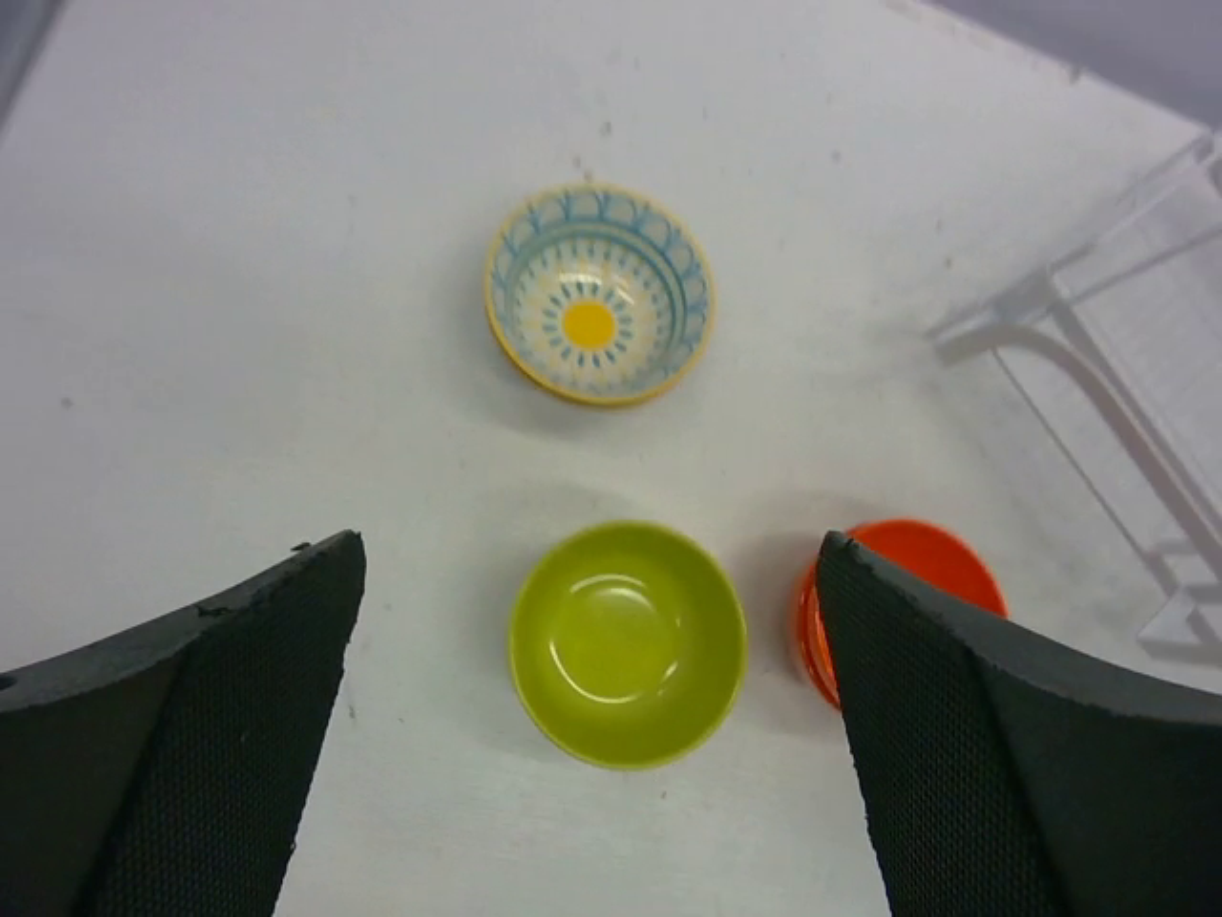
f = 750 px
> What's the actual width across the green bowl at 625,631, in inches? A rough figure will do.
Around 5 in across.
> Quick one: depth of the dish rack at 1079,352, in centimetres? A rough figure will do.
Around 41 cm.
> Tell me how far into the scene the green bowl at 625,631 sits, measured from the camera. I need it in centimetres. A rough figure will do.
It's roughly 40 cm from the lens.
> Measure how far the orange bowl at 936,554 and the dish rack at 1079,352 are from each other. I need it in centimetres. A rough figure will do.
About 14 cm, straight-line.
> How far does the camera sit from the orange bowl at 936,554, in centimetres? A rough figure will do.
About 42 cm from the camera.
